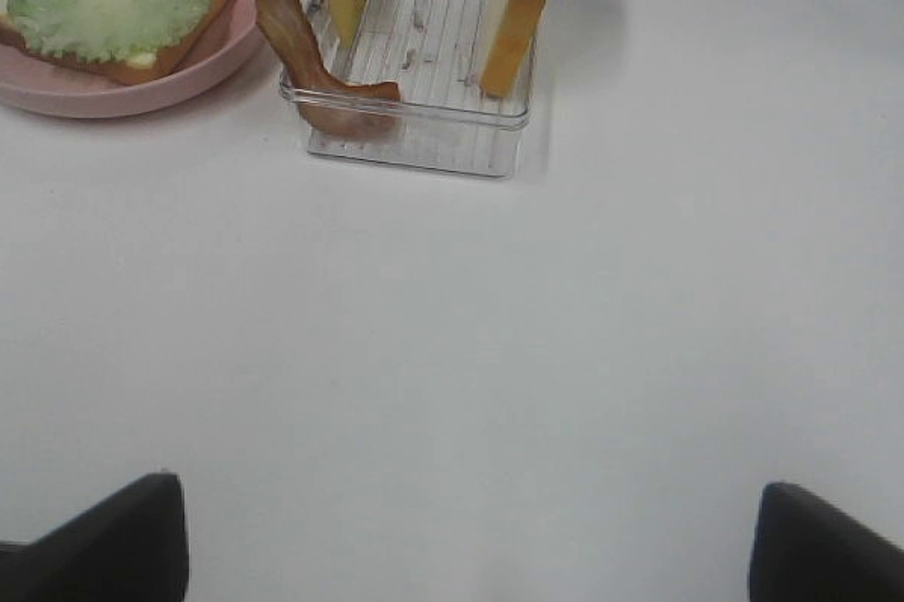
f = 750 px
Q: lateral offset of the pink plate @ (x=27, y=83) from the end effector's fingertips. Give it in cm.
24.9 cm left
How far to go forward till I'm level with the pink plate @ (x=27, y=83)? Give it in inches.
14.3 in
